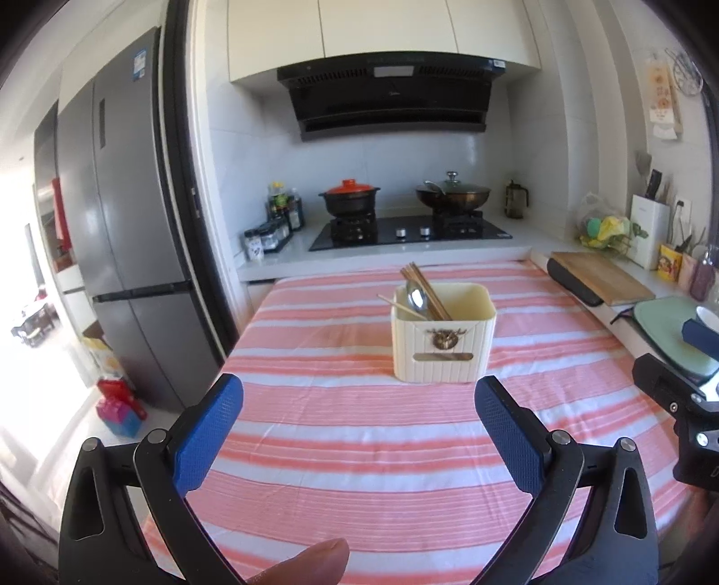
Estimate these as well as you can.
camera-to-pixel (397, 81) minus camera-to-pixel (146, 206) in metres? Roughly is fine. Use a full sentence.
Answer:
The front-to-back separation from pixel (146, 206) back to pixel (397, 81) is 0.15 metres.
Say which is more distant from the camera: pixel (576, 257) or pixel (240, 360). Use a full sentence.
Answer:
Comparing how far pixel (576, 257) and pixel (240, 360) are from the camera, the farther is pixel (576, 257).
What depth does the camera see pixel (398, 289) at in metres? Roughly is fine. Use a full sentence.
Answer:
Pixel (398, 289) sits 0.48 metres from the camera.
